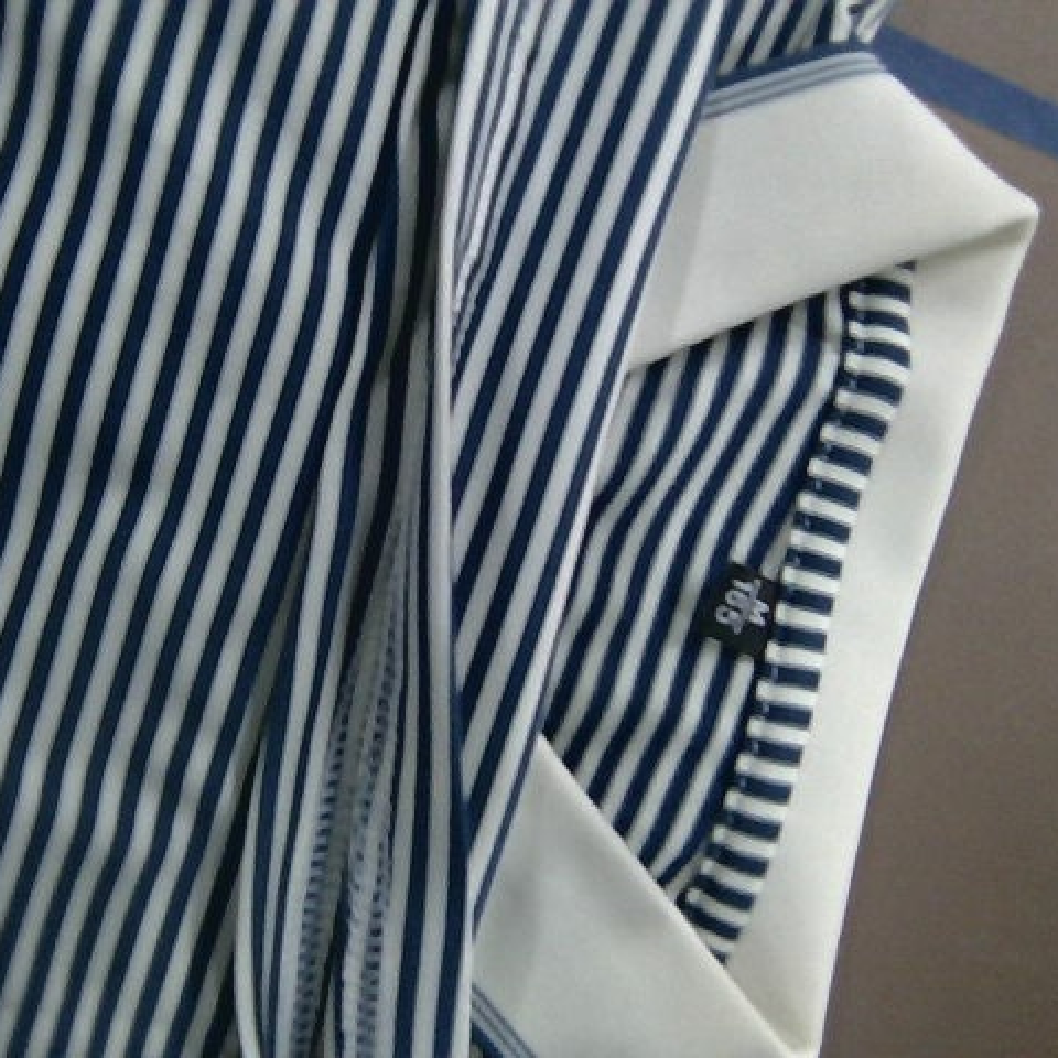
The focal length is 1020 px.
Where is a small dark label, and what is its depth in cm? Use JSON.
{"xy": [739, 600], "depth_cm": 17.8}
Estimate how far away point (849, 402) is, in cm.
18.0
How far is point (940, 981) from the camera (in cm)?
20.2
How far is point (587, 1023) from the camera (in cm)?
17.3
